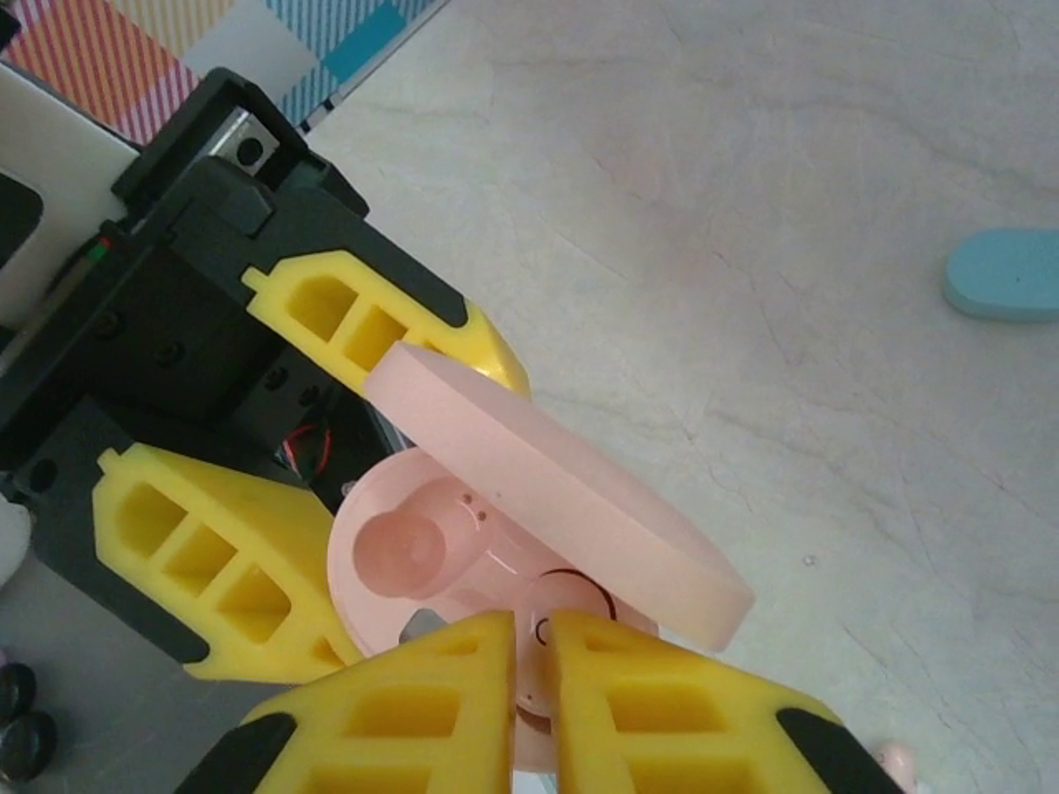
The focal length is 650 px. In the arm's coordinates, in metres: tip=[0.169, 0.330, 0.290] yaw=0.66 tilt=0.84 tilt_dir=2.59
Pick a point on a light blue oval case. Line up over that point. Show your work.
Light blue oval case: pixel (1001, 273)
Going straight down, the gripper lands at: (542, 643)
Gap right in the image ≈ 0.146 m
Gap up in the image ≈ 0.154 m
Image right, in the arm's axes = (cos(yaw), sin(yaw)) = (cos(0.66), sin(0.66)) = (0.790, 0.613)
Image up, in the arm's axes = (-sin(yaw), cos(yaw)) = (-0.613, 0.790)
Move = gap right × image right + gap up × image up = 0.146 × (0.790, 0.613) + 0.154 × (-0.613, 0.790) = (0.021, 0.211) m
Goal = tip + move = (0.169, 0.330) + (0.021, 0.211) = (0.190, 0.541) m
Distance to move = √(0.021² + 0.211²) = 0.212 m
Already lined up (within 0.02 m)? 0.212 ≥ 0.02, so no
